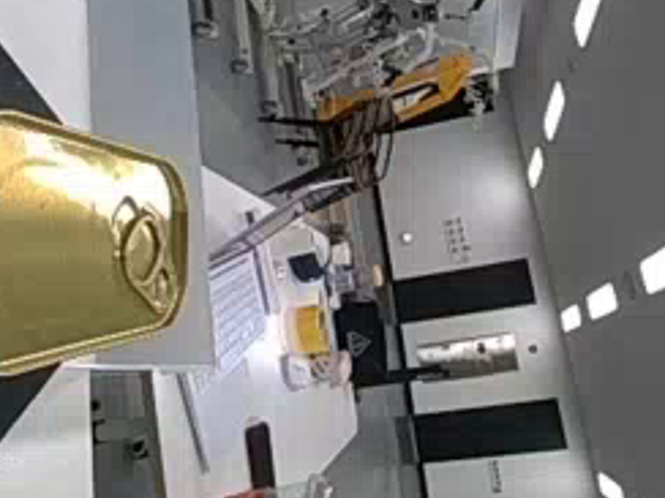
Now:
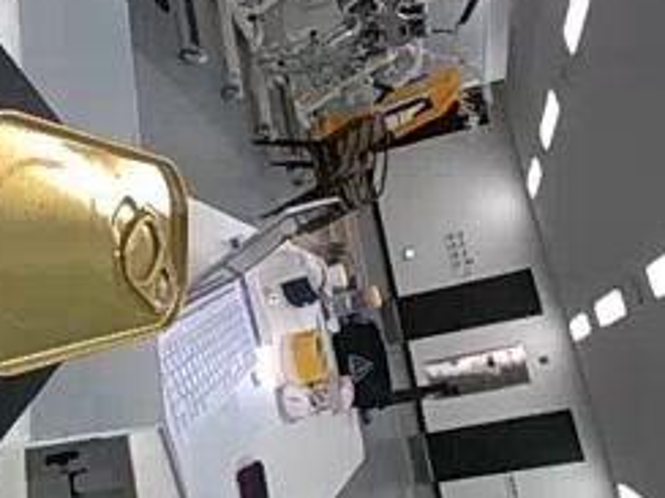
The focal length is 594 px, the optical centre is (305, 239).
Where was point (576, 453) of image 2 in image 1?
[559, 441]
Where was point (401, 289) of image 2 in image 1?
[397, 273]
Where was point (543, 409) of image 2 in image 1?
[530, 397]
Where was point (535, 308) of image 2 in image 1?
[529, 298]
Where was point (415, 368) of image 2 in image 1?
[407, 351]
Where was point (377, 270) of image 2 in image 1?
[374, 253]
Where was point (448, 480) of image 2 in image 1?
[432, 461]
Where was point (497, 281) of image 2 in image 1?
[493, 269]
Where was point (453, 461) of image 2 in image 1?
[438, 443]
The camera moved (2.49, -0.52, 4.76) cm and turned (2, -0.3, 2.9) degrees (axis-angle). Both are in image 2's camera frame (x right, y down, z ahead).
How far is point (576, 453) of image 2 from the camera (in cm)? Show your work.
Match in image 1: (559, 441)
Lens distortion: small
Corrected for the turn = (559, 441) rotated by (-2, 0.3, -2.9) degrees = (576, 451)
Disparity in y = 451 - 453 = -2 px, too small to triangulate
Depth by eye ~ 697.3 cm
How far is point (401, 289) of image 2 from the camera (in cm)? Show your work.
Match in image 1: (397, 273)
Lens distortion: small
Corrected for the turn = (397, 273) rotated by (-2, 0.3, -2.9) degrees = (403, 289)
Disparity in x = 403 - 401 = 2 px, too small to triangulate
Depth by eye ~ 748.8 cm
